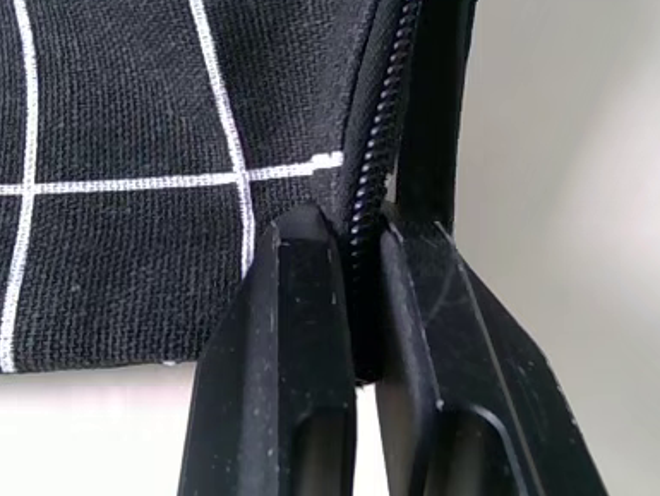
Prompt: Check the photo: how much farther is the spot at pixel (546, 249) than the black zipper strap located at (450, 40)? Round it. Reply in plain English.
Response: Around 4cm, I think.

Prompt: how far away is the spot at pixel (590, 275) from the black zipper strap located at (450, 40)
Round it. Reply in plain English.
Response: Roughly 6cm in a straight line.

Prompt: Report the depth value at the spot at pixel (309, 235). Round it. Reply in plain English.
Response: The spot at pixel (309, 235) sits about 8cm away.

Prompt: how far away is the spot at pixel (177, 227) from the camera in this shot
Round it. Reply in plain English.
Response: I'd say 11cm.

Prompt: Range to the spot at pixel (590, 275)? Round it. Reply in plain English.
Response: That's 13cm.

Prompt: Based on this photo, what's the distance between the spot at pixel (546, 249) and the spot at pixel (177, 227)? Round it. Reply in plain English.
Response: Looks like 7cm.

